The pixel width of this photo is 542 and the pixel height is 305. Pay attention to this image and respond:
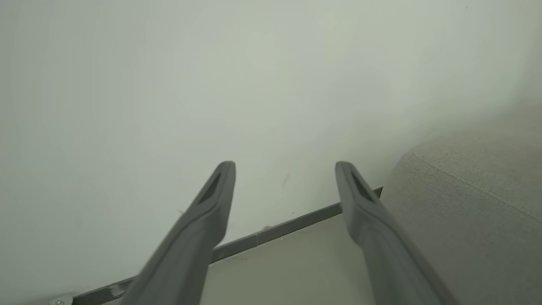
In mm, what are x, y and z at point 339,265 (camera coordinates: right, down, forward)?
(190, 316, 692)

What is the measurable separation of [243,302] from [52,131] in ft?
1.806

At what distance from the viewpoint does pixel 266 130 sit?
2.116 feet

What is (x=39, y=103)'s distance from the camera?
46.3cm

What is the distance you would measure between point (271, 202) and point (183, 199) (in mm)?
245

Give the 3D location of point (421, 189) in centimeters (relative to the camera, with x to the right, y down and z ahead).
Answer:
(29.4, 7.3, 46.9)

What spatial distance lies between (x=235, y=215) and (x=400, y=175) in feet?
1.452

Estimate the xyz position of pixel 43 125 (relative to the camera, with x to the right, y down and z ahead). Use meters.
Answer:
(-0.417, -0.049, 0.478)

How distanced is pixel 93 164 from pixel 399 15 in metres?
0.809

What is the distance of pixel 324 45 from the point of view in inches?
23.80

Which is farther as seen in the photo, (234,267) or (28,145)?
(234,267)

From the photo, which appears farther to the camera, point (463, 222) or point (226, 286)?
point (226, 286)

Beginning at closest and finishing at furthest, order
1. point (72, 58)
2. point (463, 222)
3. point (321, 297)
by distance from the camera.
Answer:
point (463, 222) < point (72, 58) < point (321, 297)

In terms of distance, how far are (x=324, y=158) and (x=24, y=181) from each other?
68.4 centimetres

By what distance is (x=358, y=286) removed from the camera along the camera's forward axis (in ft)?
2.061

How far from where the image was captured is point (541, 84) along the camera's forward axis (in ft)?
3.443

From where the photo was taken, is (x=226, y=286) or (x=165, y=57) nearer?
(x=165, y=57)

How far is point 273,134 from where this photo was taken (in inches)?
25.85

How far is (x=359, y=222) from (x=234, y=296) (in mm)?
675

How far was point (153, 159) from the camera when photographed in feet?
1.883

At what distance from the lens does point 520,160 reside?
1.279ft

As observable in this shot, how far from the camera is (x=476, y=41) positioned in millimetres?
766

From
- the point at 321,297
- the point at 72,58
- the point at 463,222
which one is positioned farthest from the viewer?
the point at 321,297
